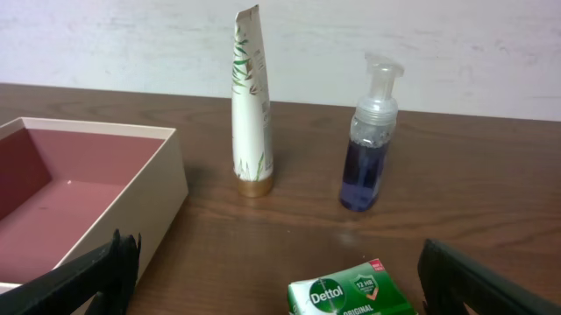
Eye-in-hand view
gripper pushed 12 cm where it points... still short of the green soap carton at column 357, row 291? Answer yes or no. no
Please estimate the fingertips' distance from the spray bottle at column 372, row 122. About 22.6 cm.
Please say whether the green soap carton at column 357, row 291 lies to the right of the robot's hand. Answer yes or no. yes
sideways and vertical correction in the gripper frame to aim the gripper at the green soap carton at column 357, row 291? 5.5 cm to the right; 9.7 cm down.
